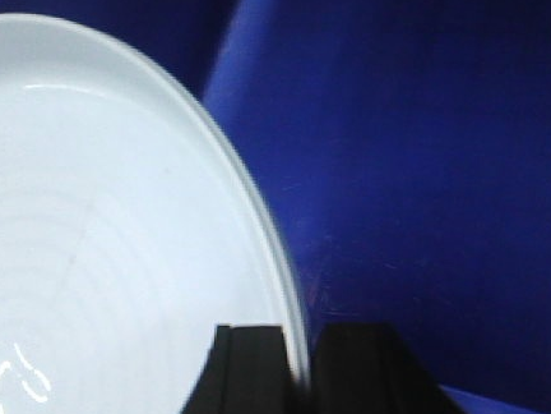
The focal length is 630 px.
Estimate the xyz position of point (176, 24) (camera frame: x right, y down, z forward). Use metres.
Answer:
(-0.070, -0.129, 0.448)

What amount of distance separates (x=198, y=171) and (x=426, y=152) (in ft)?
0.933

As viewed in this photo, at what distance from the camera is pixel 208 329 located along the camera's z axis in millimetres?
133

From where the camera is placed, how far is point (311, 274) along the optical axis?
38.6 centimetres

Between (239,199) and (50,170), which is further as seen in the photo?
(50,170)

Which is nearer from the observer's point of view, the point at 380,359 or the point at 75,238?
the point at 380,359

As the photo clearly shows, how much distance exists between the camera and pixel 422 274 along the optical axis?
0.364m

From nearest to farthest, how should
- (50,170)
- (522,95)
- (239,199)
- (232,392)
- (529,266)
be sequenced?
(232,392)
(239,199)
(50,170)
(529,266)
(522,95)

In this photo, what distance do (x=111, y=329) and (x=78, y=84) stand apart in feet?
0.183

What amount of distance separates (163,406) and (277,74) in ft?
1.150

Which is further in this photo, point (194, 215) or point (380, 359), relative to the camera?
point (194, 215)

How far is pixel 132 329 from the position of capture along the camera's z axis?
0.141 m

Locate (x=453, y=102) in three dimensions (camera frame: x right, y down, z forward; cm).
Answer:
(11.5, -6.7, 40.2)

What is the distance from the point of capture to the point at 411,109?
16.16 inches

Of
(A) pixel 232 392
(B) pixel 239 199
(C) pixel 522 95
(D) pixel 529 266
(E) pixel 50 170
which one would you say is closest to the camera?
(A) pixel 232 392

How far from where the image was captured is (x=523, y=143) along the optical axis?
0.372 m

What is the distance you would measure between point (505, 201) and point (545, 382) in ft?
0.331

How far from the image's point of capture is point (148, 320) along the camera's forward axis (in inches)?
5.48

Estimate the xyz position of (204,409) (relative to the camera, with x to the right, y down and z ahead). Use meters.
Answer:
(-0.010, 0.028, 0.087)

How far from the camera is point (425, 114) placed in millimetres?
405

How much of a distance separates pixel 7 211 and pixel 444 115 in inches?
12.00

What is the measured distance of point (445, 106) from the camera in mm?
403

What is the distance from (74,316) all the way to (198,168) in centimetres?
4.7
